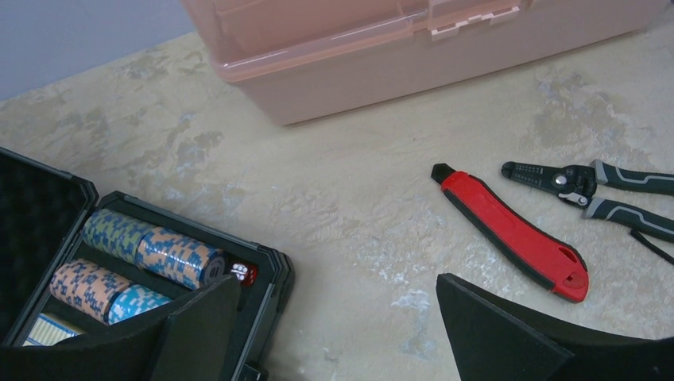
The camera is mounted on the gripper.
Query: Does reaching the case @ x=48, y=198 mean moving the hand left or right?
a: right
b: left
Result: b
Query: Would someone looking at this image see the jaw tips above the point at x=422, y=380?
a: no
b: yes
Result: b
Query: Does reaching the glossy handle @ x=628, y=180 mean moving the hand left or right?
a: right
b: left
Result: a
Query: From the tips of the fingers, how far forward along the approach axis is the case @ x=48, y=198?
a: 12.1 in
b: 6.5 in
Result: b
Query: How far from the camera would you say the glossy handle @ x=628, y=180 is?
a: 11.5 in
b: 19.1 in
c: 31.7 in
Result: a
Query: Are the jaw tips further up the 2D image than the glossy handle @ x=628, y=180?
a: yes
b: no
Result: b
